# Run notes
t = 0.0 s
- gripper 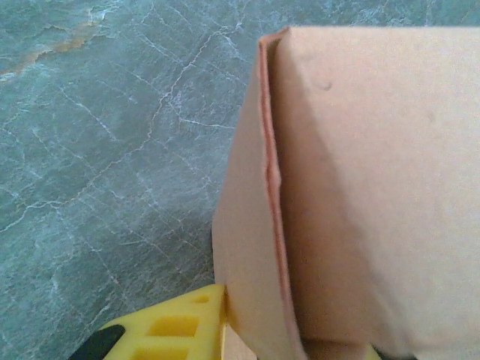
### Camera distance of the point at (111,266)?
11.2 cm.

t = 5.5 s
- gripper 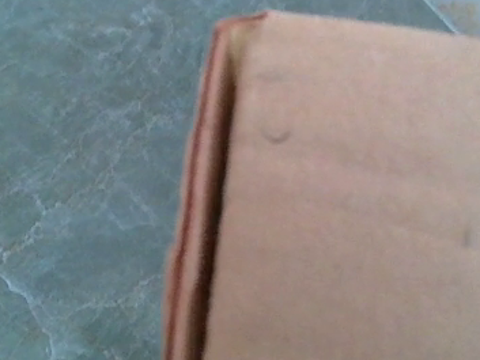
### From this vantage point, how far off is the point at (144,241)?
24.0 cm.

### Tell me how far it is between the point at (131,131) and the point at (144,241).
6.2 cm.

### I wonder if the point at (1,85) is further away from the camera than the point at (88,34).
Nope.

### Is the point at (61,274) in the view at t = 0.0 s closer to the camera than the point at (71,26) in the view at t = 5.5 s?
Yep.

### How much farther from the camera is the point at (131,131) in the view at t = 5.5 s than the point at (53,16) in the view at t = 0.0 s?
14.5 cm.

